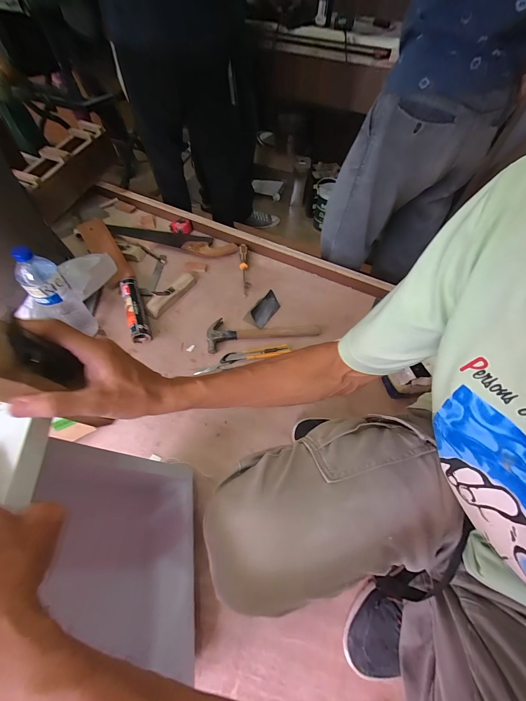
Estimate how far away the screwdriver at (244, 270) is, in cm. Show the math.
Edge pixels: (243, 244), (245, 296)
Real size across the view ≈ 18.1 cm
Size in pixels = √((245 - 243)² + (296 - 244)²) = 52 px
Focal length ≈ 270 px
Depth = focal length · real size / size in pixels = 270 · 18.1 / 52 = 94.0 cm
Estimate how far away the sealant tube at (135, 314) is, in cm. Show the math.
Edge pixels: (126, 278), (143, 342)
Real size across the view ≈ 19.4 cm
Size in pixels = √((143 - 126)² + (342 - 278)²) = 66 px
Depth = focal length · real size / size in pixels = 270 · 19.4 / 66 = 79.4 cm
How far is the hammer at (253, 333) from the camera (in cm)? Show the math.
Edge pixels: (207, 346), (321, 327)
Real size across the view ≈ 33.7 cm
Size in pixels = √((321 - 207)² + (346 - 327)²) = 116 px
Depth = focal length · real size / size in pixels = 270 · 33.7 / 116 = 78.4 cm
